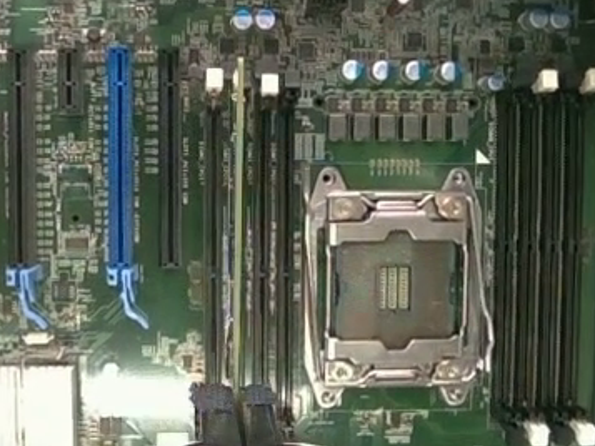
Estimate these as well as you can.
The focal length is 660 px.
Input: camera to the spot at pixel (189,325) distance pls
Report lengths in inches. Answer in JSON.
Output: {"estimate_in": 10.9}
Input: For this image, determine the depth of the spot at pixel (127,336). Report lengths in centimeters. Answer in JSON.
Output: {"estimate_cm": 27.4}
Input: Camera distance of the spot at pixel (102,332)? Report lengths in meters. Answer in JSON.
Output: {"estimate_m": 0.272}
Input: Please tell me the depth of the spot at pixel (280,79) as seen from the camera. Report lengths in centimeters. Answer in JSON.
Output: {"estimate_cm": 26.3}
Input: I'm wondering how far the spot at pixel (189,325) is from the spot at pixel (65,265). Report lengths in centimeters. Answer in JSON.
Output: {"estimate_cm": 5.8}
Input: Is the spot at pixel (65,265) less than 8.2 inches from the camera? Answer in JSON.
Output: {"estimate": false}
